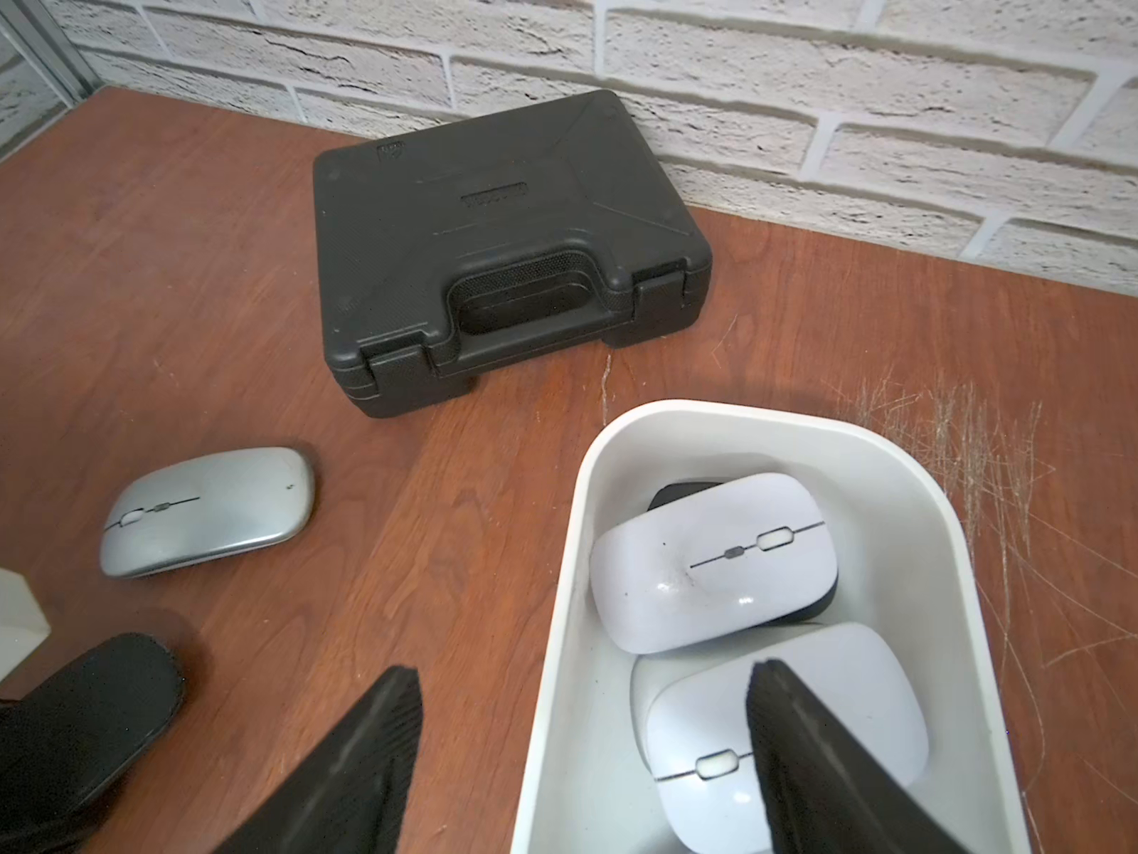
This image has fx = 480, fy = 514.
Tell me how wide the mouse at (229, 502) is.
5.8 cm or so.
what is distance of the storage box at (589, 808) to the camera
It's roughly 21.0 cm from the lens.
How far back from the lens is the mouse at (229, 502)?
26.6 cm.
